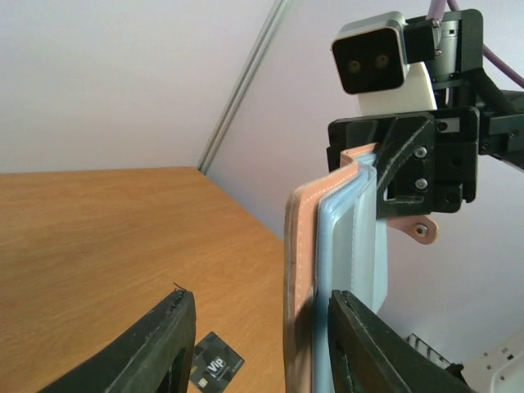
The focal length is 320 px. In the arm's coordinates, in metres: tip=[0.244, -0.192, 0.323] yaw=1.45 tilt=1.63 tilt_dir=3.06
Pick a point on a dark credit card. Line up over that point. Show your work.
Dark credit card: pixel (217, 363)
Spot straight below the gripper: (261, 307)
Error right in the picture ≈ 0.085 m (measured in the arm's xy plane; from this camera angle, the point appears left of the landing spot)
Error up in the picture ≈ 0.246 m (measured in the arm's xy plane; from this camera angle, the point appears below the landing spot)
Picture right, in the arm's axes = (cos(yaw), sin(yaw)) = (cos(1.45), sin(1.45)) = (0.121, 0.993)
Picture up, in the arm's axes = (-sin(yaw), cos(yaw)) = (-0.993, 0.121)
Move = error right × picture right + error up × picture up = 0.085 × (0.121, 0.993) + 0.246 × (-0.993, 0.121) = (-0.234, 0.114) m
Goal = tip + move = (0.244, -0.192) + (-0.234, 0.114) = (0.010, -0.078) m
Distance to move = √((-0.234)² + 0.114²) = 0.260 m
Lined up before the move (within 0.02 m)? 0.260 ≥ 0.02, so no
